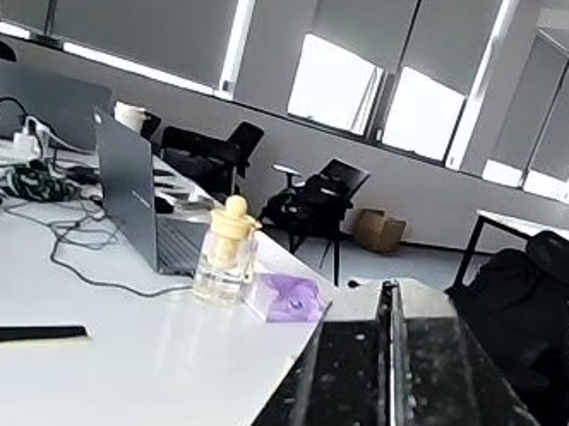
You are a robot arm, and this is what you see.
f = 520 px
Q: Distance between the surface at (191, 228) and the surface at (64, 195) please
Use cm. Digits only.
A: 26.2
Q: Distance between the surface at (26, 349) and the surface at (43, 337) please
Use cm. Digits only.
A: 3.3
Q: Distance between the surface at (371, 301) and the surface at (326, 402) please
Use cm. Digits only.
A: 2.2
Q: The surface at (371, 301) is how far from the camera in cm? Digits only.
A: 7.9
